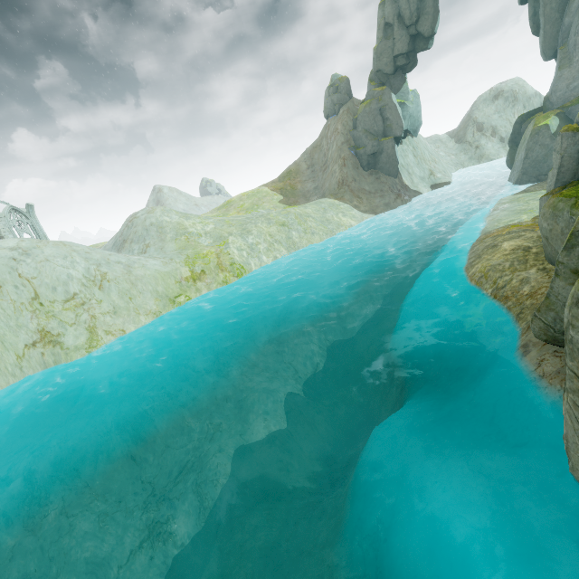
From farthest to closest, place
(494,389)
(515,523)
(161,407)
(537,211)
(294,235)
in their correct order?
(294,235)
(537,211)
(161,407)
(494,389)
(515,523)

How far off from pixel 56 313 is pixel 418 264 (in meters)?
31.1

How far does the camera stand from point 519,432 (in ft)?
24.2

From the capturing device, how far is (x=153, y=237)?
2931 centimetres

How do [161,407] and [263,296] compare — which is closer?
[161,407]

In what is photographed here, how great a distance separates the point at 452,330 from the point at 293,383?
1105 centimetres

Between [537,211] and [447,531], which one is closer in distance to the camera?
[447,531]

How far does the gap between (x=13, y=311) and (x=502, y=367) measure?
26301mm

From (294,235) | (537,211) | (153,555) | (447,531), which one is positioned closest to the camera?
(447,531)

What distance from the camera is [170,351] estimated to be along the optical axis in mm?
19719

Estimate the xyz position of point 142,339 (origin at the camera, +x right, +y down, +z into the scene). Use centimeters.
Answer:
(-1029, 351, 2027)

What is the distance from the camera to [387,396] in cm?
1661

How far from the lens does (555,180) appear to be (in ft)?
51.7

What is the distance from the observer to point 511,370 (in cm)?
871

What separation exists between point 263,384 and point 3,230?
43504mm

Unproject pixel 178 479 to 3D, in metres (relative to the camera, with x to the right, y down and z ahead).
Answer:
(-5.83, 9.96, 15.22)

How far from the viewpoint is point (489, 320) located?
37.8ft

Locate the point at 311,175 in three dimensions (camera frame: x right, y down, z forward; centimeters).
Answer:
(349, -1802, 4559)

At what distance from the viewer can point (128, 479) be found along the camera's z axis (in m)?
15.2

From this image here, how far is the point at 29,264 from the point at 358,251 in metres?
27.3

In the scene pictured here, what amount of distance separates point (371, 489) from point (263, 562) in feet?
21.0

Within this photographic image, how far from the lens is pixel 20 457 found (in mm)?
14758

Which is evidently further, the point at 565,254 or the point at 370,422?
the point at 370,422
